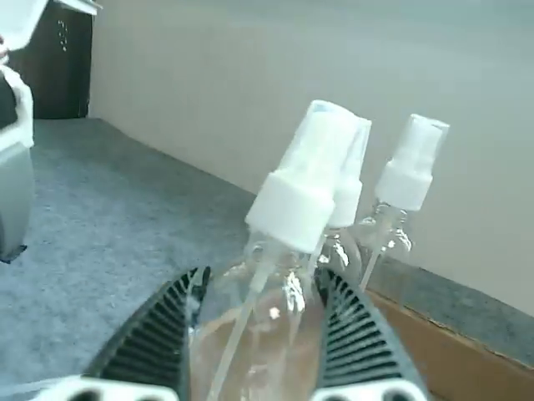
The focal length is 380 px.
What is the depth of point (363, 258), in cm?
18.7
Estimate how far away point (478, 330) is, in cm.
29.1
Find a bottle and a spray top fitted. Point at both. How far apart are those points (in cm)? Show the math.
Bottle: pixel (385, 242), depth: about 18.4 cm
Spray top fitted: pixel (403, 185), depth: about 17.5 cm
Offset across the image: about 2.8 cm
Depth offset = 18.4 - 17.5 = 0.9 cm
Distance = sqrt(offset across the image^2 + depth offset^2) = sqrt(2.8^2 + 0.9^2) = 2.9 cm
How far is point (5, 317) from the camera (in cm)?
20.1
